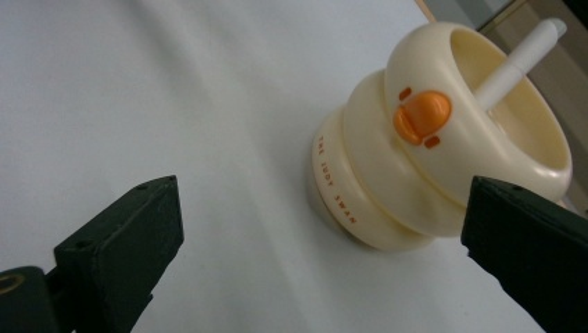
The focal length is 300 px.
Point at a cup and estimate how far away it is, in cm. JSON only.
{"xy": [387, 181], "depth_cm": 13.9}
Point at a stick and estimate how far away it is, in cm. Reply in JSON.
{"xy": [517, 58], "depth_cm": 14.6}
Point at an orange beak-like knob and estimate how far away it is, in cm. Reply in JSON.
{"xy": [422, 115], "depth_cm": 11.4}
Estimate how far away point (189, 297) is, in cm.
12.7
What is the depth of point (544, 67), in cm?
113.5
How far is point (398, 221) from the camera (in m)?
0.153
